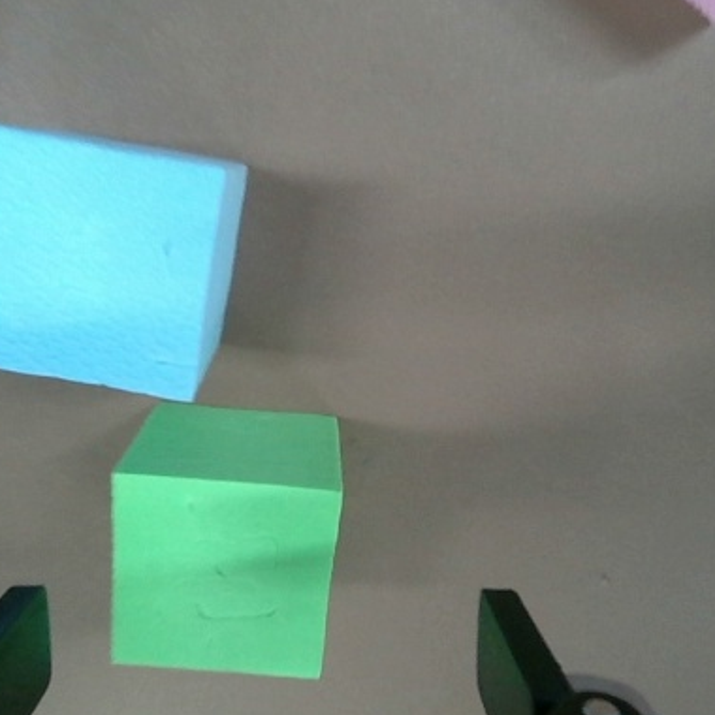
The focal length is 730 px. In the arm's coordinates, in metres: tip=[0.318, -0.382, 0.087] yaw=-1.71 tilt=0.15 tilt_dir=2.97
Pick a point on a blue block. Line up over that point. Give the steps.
Blue block: pixel (100, 241)
Going straight down, the gripper lands at: (271, 554)
Gap right in the picture ≈ -0.038 m
Gap up in the picture ≈ 0.085 m
Picture right, in the arm's axes = (cos(yaw), sin(yaw)) = (cos(-1.71), sin(-1.71)) = (-0.139, -0.990)
Picture up, in the arm's axes = (-sin(yaw), cos(yaw)) = (0.990, -0.139)
Move = gap right × picture right + gap up × picture up = -0.038 × (-0.139, -0.990) + 0.085 × (0.990, -0.139) = (0.089, 0.026) m
Goal = tip + move = (0.318, -0.382) + (0.089, 0.026) = (0.407, -0.356) m
Distance to move = √(0.089² + 0.026²) = 0.093 m
Lined up before moving (within 0.02 m)? 0.093 ≥ 0.02, so no
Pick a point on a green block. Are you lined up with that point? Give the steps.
Green block: pixel (224, 514)
Going straight down, the gripper lands at: (271, 554)
Gap right in the picture ≈ -0.012 m
Gap up in the picture ≈ 0.011 m
Picture right, in the arm's axes = (cos(yaw), sin(yaw)) = (cos(-1.71), sin(-1.71)) = (-0.139, -0.990)
Picture up, in the arm's axes = (-sin(yaw), cos(yaw)) = (0.990, -0.139)
Move = gap right × picture right + gap up × picture up = -0.012 × (-0.139, -0.990) + 0.011 × (0.990, -0.139) = (0.013, 0.010) m
Goal = tip + move = (0.318, -0.382) + (0.013, 0.010) = (0.331, -0.372) m
Distance to move = √(0.013² + 0.010²) = 0.016 m
Lined up (within 0.02 m)? 0.016 < 0.02, so yes
